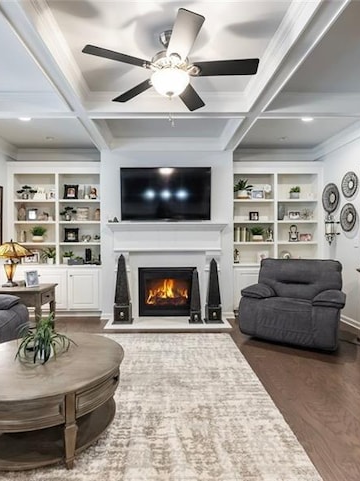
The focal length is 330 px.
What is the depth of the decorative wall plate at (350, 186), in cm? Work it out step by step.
Opposite edges: (352, 171), (347, 198)
Actual size ≈ 40.9 cm
Apparent size = √((352 - 347)² + (198 - 171)²) = 27 px
Distance = focal length × actual size / apparent size = 330 × 40.9 / 27 = 499.9 cm
